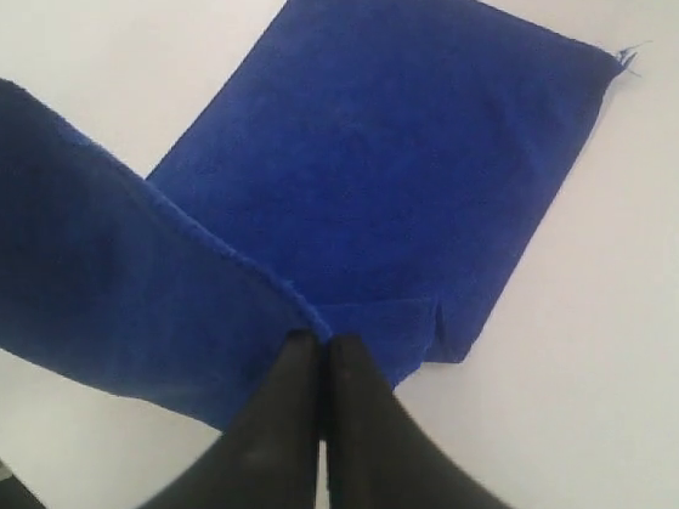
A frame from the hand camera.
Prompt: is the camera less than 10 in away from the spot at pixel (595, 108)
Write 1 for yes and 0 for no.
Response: 0

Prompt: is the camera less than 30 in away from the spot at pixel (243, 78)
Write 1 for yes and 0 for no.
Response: 1

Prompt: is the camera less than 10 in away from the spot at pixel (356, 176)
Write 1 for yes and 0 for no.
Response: 0

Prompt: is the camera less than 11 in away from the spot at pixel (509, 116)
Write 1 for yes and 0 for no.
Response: 0

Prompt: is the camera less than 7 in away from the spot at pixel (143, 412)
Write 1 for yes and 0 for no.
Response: 0

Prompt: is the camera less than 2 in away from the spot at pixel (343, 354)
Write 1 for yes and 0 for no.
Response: 0

